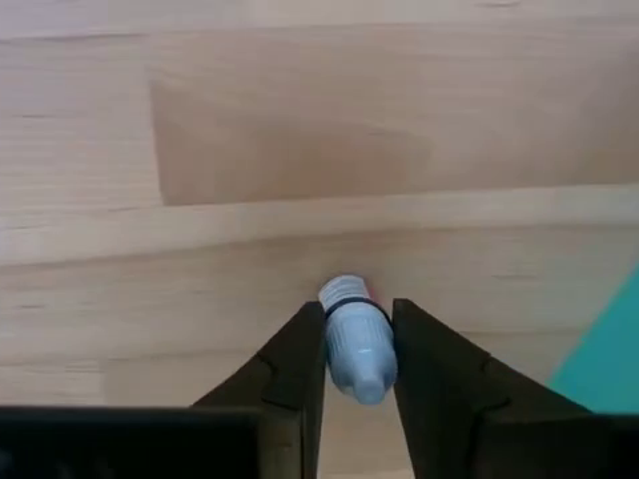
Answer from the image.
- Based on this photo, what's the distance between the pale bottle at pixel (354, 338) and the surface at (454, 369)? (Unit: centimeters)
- 2.5 centimeters
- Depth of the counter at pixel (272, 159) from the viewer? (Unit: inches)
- 4.9 inches
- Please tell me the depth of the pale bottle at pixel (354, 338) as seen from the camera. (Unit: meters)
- 0.089 meters
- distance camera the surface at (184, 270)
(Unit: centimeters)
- 12.8 centimeters
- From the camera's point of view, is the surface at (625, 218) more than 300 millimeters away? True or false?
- False
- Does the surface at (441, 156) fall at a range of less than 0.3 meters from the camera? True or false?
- True
